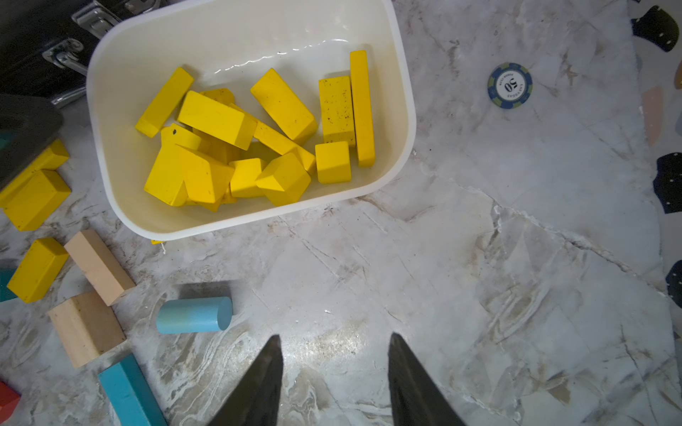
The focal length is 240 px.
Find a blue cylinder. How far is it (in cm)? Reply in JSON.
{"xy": [185, 315], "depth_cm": 22.4}
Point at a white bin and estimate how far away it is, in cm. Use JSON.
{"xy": [228, 39], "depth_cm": 21.4}
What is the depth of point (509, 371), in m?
0.23
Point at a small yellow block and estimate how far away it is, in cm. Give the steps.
Location: (160, 110)
Edge pixels: (143, 133), (187, 72)
Span in the image = √((187 - 143)² + (133 - 72)²) = 75 px
Actual span ≈ 6.4 cm
Distance = focal length × actual span / span in the image = 240 × 6.4 / 75 = 20.5 cm
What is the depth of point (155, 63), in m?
0.21
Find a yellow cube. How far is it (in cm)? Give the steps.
Location: (278, 99)
Edge pixels: (272, 118), (297, 96)
Span in the image = √((297 - 272)² + (118 - 96)²) = 33 px
Actual span ≈ 2.8 cm
Distance = focal length × actual span / span in the image = 240 × 2.8 / 33 = 20.4 cm
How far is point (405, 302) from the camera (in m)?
0.24
